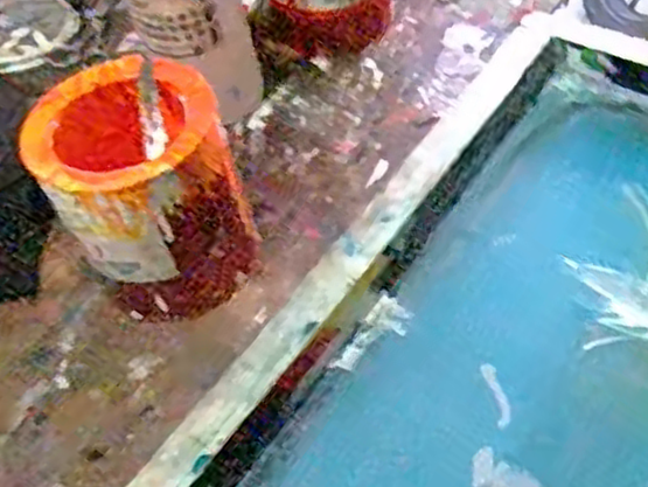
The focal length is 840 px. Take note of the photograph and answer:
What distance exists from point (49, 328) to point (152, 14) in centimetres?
23.1

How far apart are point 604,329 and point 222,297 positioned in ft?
0.83

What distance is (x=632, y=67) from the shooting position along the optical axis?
2.060 feet

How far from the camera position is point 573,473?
476 mm

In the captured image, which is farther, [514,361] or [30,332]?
[30,332]

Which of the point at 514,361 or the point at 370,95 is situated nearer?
the point at 514,361

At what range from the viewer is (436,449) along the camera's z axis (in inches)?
19.70

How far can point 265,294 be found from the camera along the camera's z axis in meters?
0.59

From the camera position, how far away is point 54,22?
80.0 cm

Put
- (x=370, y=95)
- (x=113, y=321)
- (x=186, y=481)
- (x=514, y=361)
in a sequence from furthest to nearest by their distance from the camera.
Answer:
(x=370, y=95) > (x=113, y=321) > (x=514, y=361) > (x=186, y=481)

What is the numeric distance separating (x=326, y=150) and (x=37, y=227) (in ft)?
0.70

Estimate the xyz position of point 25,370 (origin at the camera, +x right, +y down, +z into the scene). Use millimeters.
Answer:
(-190, 80, 582)

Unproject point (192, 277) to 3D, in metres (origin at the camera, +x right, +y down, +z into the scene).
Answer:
(-0.085, 0.021, 0.573)

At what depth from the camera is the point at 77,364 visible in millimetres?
576

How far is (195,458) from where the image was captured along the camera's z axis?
47.5 centimetres

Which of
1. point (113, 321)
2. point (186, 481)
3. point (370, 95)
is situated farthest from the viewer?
point (370, 95)

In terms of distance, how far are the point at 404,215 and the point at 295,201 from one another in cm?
10.5

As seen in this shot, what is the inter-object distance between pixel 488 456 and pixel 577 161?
0.796ft

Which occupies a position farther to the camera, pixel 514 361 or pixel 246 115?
pixel 246 115

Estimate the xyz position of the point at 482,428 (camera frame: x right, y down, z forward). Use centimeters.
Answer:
(9.5, 10.9, 50.2)

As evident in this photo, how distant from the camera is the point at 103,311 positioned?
1.952 feet

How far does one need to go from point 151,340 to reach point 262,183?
14.9cm

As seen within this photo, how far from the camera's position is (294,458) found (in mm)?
513
